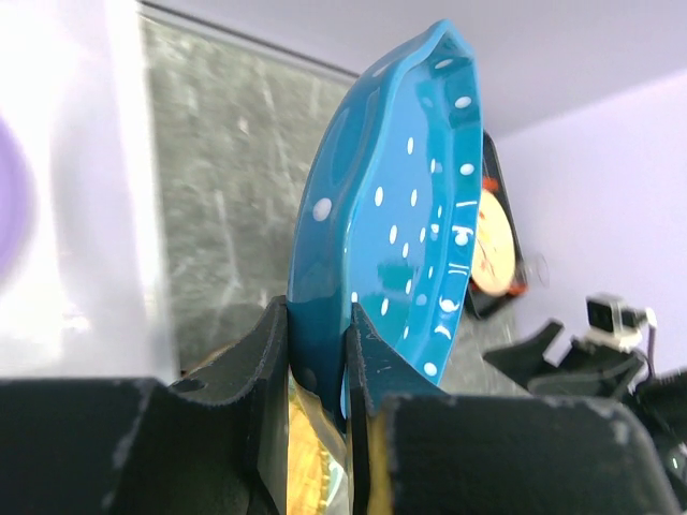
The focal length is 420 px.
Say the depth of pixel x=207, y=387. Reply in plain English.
72 mm or so.

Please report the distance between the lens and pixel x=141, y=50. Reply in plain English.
I'd say 400 mm.

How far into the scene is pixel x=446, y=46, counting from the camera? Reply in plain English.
The camera is 182 mm from pixel x=446, y=46.

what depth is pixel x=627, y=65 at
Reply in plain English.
It's roughly 675 mm from the lens.

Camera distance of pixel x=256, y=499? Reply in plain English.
It's about 74 mm away.

